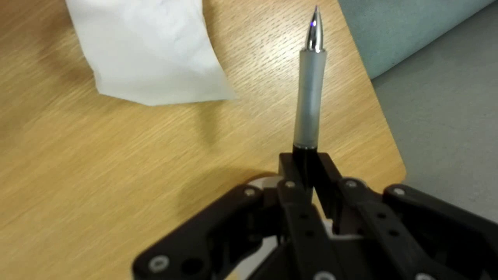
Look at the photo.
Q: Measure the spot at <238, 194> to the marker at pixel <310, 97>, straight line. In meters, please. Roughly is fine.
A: Around 0.06m.
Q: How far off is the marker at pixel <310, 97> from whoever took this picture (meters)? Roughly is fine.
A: Around 0.15m.
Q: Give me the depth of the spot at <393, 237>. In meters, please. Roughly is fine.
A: Around 0.09m.
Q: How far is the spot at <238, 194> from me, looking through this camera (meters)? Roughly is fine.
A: Around 0.12m.
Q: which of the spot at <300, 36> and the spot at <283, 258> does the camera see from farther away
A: The spot at <300, 36>.
